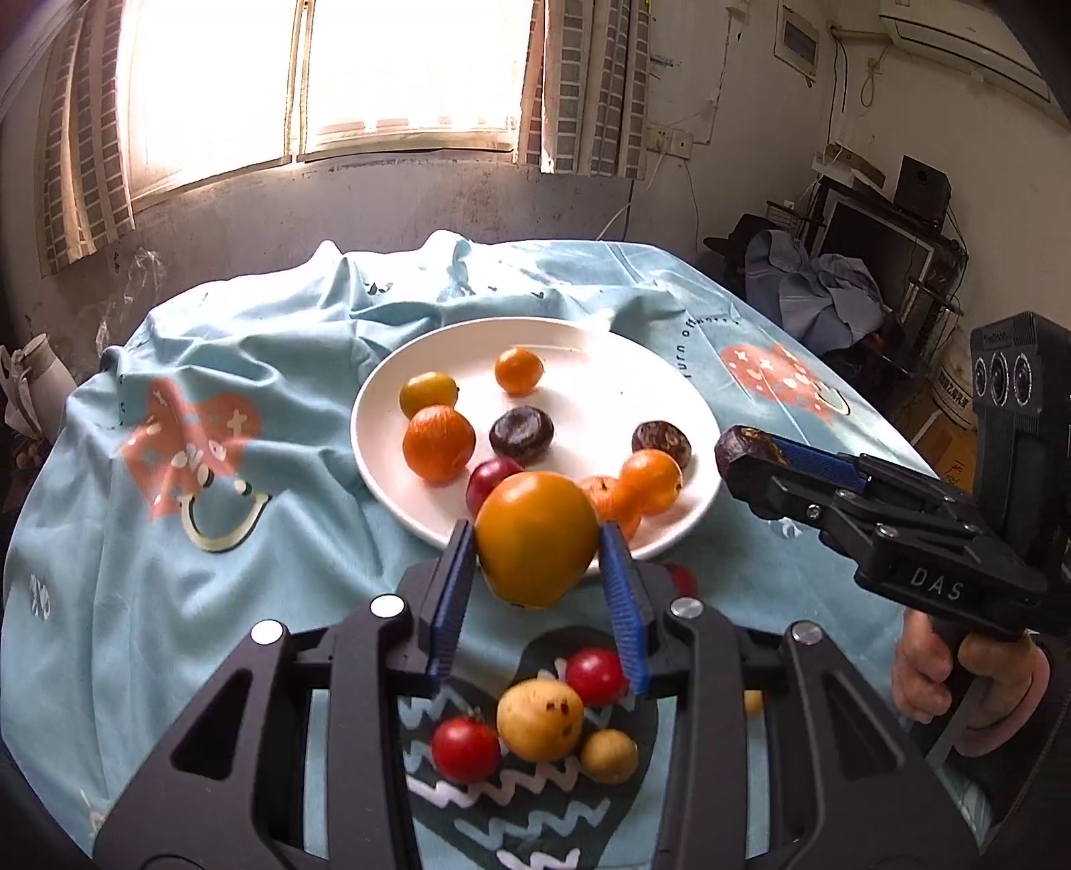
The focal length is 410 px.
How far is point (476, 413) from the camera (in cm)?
30.8
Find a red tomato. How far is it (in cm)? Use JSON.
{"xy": [593, 672], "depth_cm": 15.9}
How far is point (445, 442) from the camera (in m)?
0.232
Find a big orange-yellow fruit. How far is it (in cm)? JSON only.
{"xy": [537, 527], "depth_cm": 10.8}
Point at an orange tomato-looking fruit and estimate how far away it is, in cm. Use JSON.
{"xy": [440, 439], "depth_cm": 23.1}
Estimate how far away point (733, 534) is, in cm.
24.6
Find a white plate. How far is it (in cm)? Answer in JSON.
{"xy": [604, 382], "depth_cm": 35.5}
